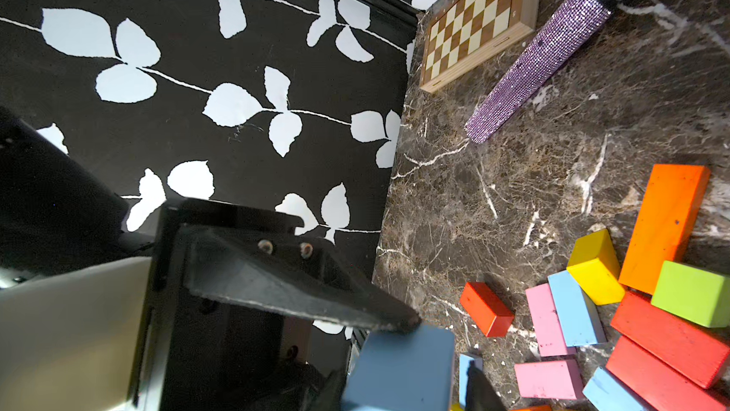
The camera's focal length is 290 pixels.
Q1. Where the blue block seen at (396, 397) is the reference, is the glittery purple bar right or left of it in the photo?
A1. right

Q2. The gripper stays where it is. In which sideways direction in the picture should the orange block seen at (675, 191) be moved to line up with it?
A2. left

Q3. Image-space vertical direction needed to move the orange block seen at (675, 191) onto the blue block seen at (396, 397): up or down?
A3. down

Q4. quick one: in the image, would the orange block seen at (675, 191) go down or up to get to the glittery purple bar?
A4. up

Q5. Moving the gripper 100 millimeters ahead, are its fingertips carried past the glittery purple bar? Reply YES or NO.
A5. NO

